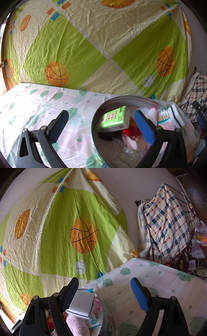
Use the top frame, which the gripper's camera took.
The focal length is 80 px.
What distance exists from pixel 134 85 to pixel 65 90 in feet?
1.154

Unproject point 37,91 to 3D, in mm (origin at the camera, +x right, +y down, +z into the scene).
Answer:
(-357, 19, 341)

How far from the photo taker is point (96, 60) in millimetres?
307

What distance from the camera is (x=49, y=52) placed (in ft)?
0.926

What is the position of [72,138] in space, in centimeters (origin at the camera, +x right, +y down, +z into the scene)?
(-7.5, 13.4, 16.9)

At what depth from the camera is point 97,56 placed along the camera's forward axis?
0.976 feet

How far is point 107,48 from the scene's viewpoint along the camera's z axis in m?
0.279

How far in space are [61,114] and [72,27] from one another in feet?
1.044

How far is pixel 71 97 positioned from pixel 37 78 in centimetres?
27.1

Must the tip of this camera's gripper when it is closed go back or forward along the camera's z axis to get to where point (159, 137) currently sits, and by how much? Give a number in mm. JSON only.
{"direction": "back", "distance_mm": 83}

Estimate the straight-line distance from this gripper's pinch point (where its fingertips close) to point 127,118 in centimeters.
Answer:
6.4

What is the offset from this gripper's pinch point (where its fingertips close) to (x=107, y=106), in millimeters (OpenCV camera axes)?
(19, 20, 109)

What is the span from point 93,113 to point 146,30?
15.46 inches

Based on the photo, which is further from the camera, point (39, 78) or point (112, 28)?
point (39, 78)

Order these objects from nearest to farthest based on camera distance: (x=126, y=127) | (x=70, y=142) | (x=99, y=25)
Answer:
1. (x=126, y=127)
2. (x=70, y=142)
3. (x=99, y=25)

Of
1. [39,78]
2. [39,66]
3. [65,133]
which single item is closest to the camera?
[65,133]

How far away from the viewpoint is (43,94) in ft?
1.092

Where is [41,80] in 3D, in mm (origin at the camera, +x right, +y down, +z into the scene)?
(-353, -46, 368)

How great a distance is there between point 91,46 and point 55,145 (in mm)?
348

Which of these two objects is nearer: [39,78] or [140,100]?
[140,100]

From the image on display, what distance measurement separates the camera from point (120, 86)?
377mm

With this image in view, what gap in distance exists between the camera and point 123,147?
12.9 centimetres

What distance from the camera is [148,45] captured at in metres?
0.268

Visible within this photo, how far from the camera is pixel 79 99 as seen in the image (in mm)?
336

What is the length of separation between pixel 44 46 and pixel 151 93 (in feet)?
1.977

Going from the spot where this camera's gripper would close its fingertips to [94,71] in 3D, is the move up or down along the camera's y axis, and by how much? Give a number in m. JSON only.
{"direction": "up", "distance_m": 0.109}

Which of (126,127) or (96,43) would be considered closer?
(126,127)
